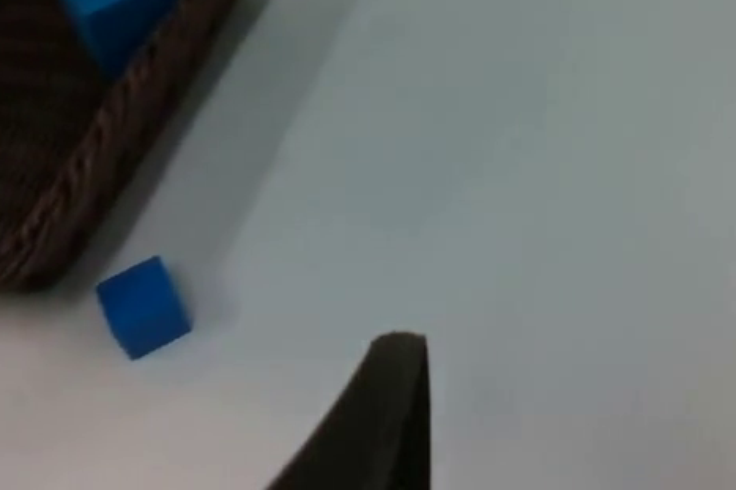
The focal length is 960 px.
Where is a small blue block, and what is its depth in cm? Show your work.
Position in the image: (142, 306)
Edges: (124, 269), (162, 345)
Size in pixels = sqrt((162 - 124)**2 + (345 - 269)**2) = 85 px
Real size ~ 3.8 cm
Depth = focal length * real size / size in pixels = 960 * 3.8 / 85 = 42.9 cm
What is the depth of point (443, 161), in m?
0.490
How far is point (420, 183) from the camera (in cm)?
48.2
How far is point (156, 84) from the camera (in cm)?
46.5
